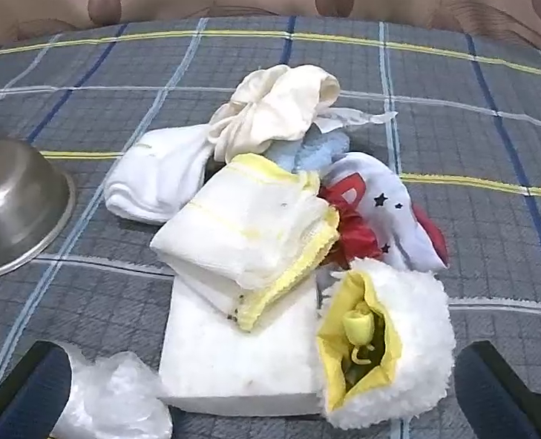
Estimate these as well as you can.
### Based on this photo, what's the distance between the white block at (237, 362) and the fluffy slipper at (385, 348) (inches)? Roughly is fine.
~3 inches

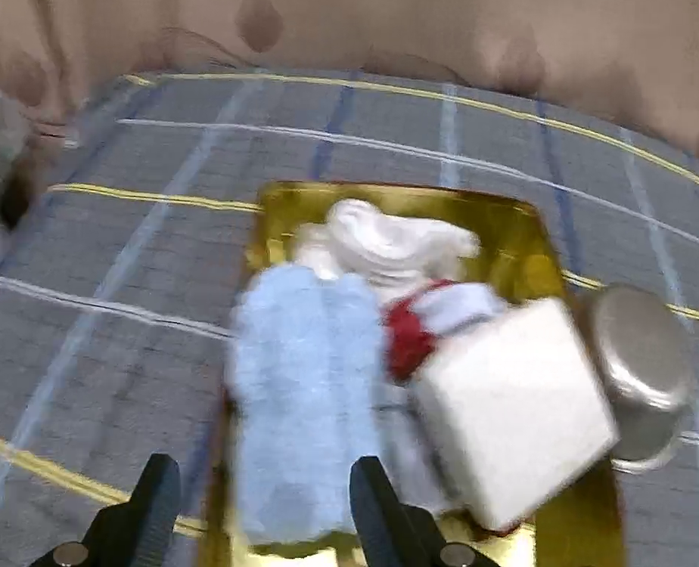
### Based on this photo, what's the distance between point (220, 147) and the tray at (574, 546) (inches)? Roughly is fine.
~15 inches

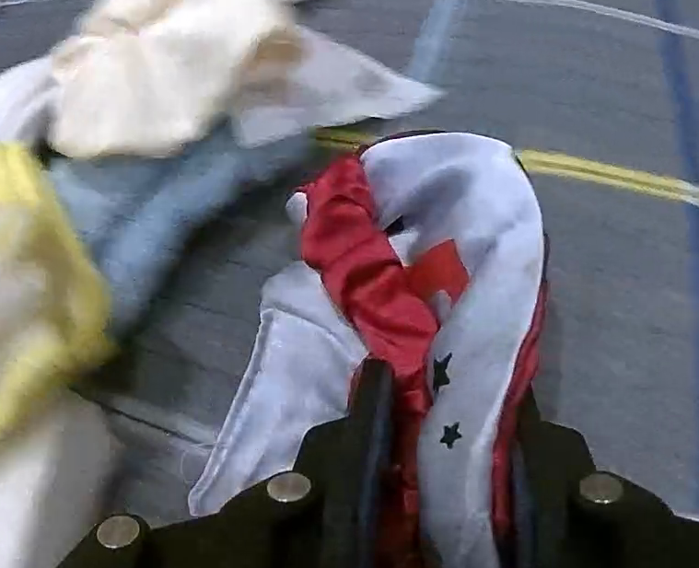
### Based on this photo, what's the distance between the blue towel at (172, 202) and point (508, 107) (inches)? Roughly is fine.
~5 inches

